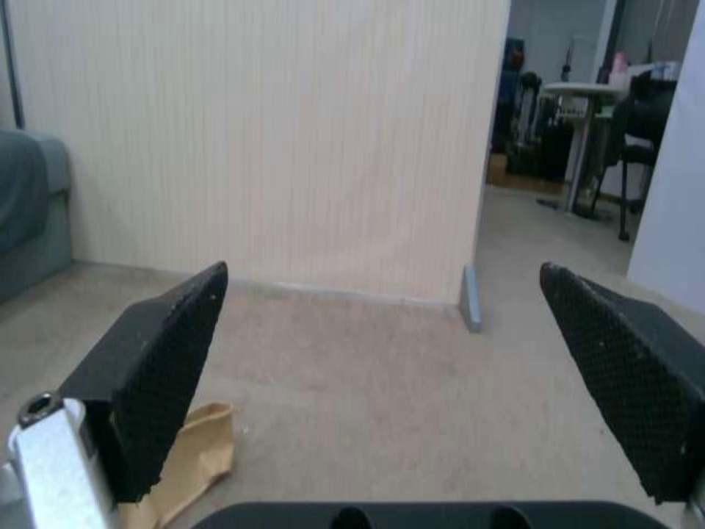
3D dist pixel [619, 101] to the tan paper wrapper at [193, 456] - 3.08 metres
farther from camera (pixel [597, 92] vs pixel [316, 273]) - pixel [597, 92]
closer to camera (pixel [625, 76] vs pixel [441, 358]) - pixel [441, 358]
